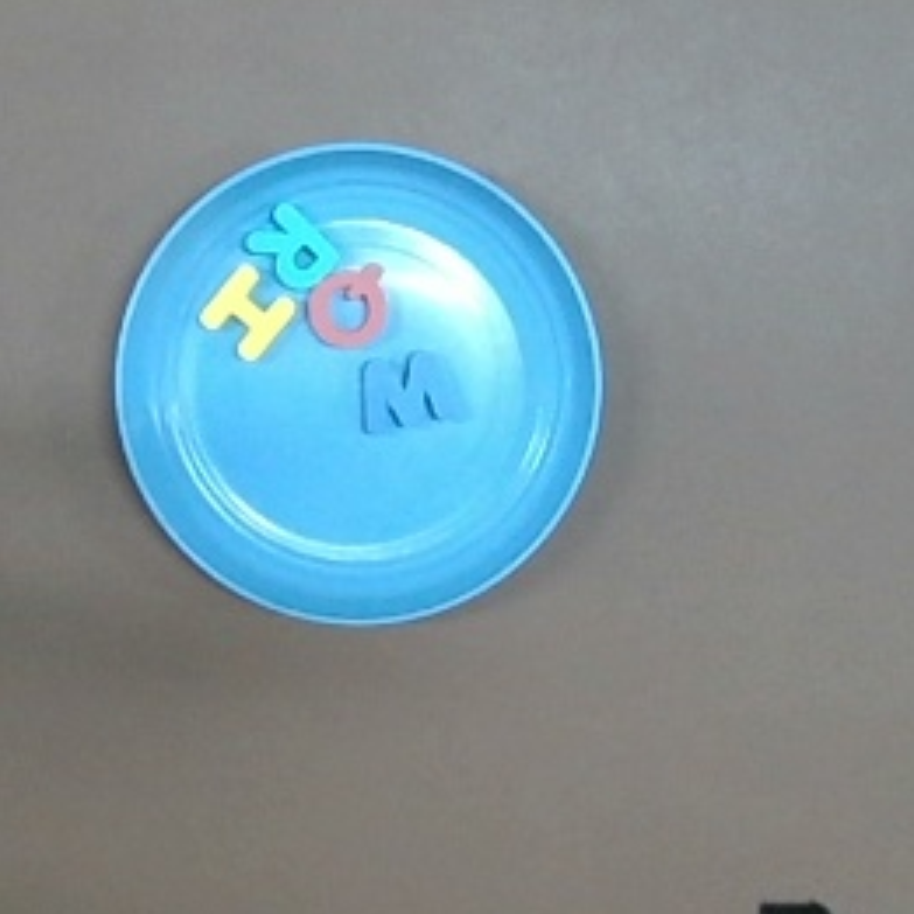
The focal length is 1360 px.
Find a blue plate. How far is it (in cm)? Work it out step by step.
Pixel: (355, 341)
Opposite edges: (117, 383), (600, 383)
Span in the image = 600 - 117 = 483 px
Physical span: about 19.7 cm
Distance from the camera = focal length * physical span / span in the image = 1360 * 19.7 / 483 = 55.5 cm
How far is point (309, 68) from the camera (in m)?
0.558
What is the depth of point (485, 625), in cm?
59.0
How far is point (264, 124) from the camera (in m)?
0.560
